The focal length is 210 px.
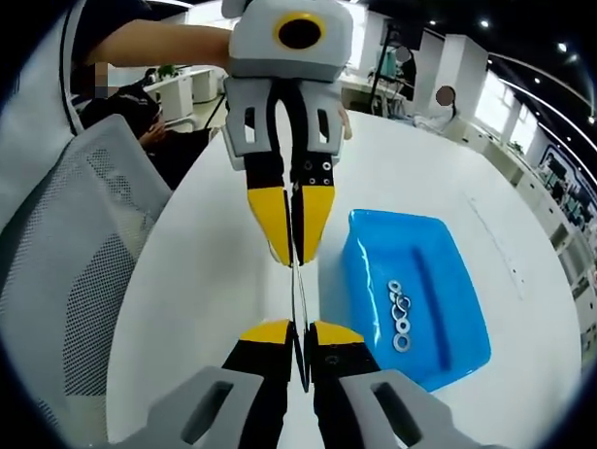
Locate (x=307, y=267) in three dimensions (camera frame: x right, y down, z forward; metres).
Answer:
(0.009, 0.044, 0.206)

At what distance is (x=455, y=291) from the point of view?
0.513ft

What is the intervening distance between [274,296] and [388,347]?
0.117m

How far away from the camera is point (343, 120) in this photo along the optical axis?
13.2 centimetres

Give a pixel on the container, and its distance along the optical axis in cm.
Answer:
[448, 312], 15.7 cm

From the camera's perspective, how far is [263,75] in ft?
0.367

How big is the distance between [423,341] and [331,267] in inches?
4.99

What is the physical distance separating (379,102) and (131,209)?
7.960 ft

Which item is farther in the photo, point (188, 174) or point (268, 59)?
point (188, 174)

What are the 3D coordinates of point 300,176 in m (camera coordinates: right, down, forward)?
(0.001, -0.029, 0.121)

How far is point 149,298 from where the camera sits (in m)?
0.157

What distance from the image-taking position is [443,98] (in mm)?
1451

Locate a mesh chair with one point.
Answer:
(87, 243)

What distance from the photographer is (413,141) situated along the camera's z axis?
0.542 meters

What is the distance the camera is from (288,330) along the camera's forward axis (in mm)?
91

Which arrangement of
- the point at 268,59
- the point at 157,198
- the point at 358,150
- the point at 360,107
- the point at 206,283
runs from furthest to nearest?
the point at 360,107 > the point at 358,150 > the point at 157,198 > the point at 206,283 > the point at 268,59

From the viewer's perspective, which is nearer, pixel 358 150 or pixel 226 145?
pixel 226 145

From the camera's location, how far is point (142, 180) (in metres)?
0.222

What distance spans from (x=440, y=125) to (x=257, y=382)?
2.308 metres
